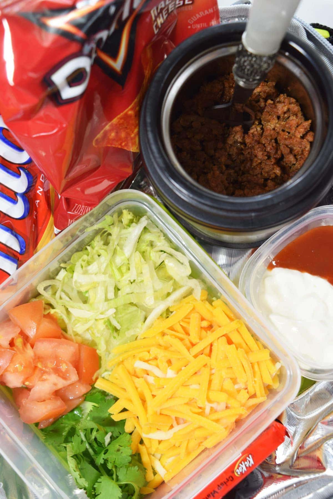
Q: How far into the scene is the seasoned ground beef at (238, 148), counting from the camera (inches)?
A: 10.9 in
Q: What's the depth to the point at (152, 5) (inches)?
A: 9.6 in
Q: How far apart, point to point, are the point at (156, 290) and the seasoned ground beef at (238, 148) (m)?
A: 0.093 m
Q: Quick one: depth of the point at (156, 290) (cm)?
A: 31.1 cm
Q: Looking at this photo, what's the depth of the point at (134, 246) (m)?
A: 0.314 m
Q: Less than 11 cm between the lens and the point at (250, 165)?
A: no
